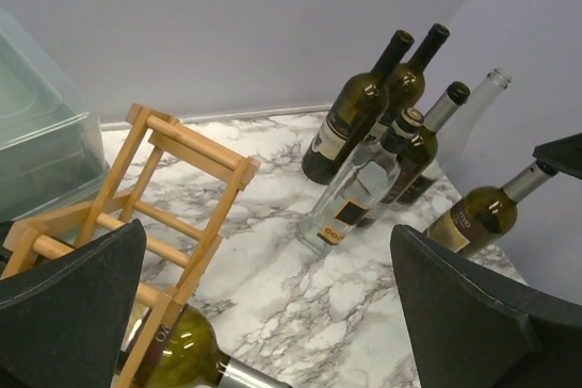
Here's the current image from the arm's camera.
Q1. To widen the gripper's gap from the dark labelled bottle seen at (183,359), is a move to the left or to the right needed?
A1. right

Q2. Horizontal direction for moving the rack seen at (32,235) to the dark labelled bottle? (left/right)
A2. right

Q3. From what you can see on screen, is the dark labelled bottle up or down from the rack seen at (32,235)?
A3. down

